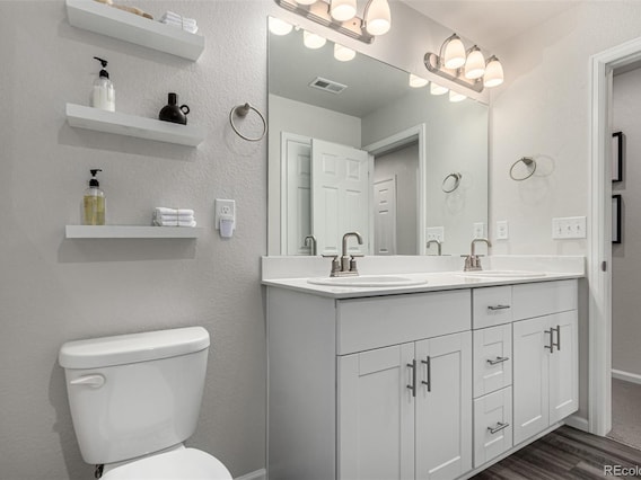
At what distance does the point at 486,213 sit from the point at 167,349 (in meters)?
2.16

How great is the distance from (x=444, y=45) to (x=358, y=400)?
2039 mm

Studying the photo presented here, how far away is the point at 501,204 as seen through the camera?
244cm

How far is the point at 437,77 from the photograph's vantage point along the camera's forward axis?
2.24 meters

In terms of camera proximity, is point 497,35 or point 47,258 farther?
point 497,35

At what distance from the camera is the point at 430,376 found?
1.33 m

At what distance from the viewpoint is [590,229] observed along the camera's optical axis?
1996mm

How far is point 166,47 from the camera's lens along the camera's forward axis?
1324 millimetres

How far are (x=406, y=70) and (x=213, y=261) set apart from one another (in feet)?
4.99

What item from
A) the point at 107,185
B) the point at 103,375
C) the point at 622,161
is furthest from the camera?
the point at 622,161

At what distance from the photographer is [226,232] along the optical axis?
1431 mm

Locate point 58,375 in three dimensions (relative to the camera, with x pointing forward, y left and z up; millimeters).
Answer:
(1156, 830, -430)

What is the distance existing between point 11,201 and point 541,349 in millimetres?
2205

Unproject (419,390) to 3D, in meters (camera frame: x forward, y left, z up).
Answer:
(1.31, -0.35, -0.53)

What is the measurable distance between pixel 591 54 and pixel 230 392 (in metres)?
2.50

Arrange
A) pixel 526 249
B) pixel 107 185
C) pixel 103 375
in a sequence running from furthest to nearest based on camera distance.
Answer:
pixel 526 249, pixel 107 185, pixel 103 375

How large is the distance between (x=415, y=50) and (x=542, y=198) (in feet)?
3.80

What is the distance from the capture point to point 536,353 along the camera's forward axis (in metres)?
1.76

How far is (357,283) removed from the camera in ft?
4.61

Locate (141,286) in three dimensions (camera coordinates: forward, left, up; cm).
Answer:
(129, 63, -17)

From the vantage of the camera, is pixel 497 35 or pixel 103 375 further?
pixel 497 35

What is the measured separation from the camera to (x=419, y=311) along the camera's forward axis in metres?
1.32

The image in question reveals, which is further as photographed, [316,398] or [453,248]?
[453,248]
